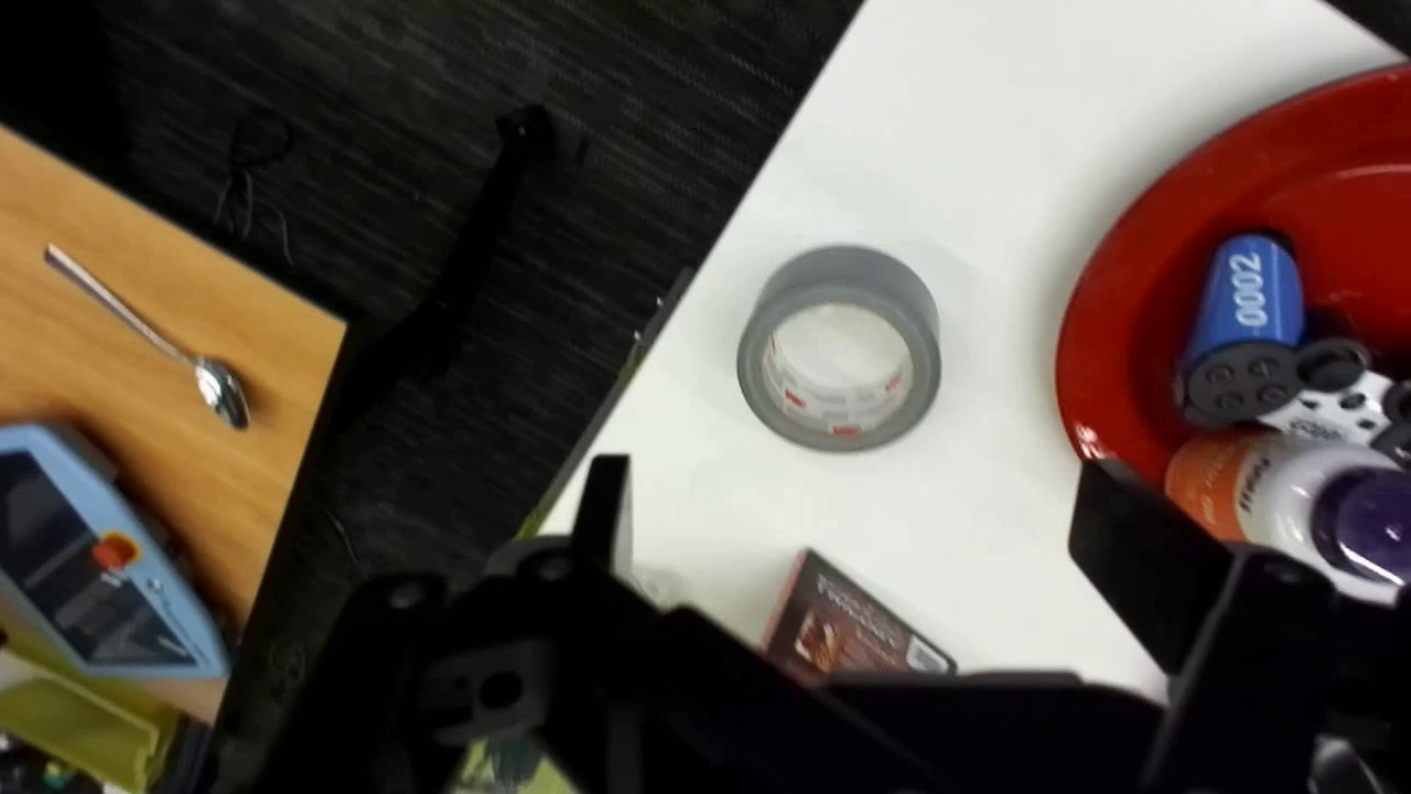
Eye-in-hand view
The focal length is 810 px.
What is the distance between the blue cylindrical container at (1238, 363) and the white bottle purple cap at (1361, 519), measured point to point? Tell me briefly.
Approximately 80 millimeters.

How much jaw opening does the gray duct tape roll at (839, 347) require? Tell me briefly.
Around 99 millimeters, I'd say.

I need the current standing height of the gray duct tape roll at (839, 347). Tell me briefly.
Its top is 48 millimeters up.

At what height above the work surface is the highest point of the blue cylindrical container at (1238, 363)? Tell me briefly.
It reaches 56 millimeters.

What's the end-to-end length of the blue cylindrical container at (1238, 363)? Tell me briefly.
Looks like 86 millimeters.

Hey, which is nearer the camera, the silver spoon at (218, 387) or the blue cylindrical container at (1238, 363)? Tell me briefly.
The blue cylindrical container is closer.

